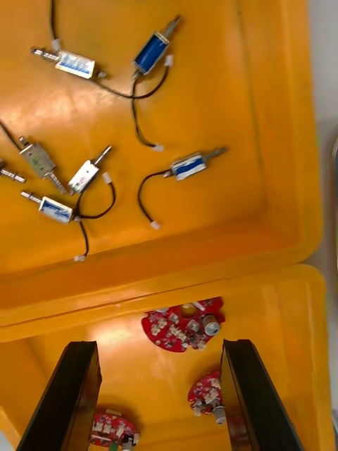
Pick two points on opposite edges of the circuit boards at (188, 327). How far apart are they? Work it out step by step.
Real span ≈ 8.8 cm
Edge pixels: (147, 336), (224, 320)
Apparent span = √((224 - 147)² + (336 - 320)²) = 79 px
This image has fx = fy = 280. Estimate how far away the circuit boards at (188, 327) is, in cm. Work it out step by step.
Distance from the camera = focal length · real span / apparent span = 280 · 8.8 / 79 = 31.2 cm
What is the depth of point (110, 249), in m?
0.287
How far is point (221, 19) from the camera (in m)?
0.219
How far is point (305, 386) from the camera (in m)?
0.290
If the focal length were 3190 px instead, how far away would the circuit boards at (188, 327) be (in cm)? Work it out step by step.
Distance from the camera = focal length · real span / apparent span = 3190 · 8.8 / 79 = 355.3 cm
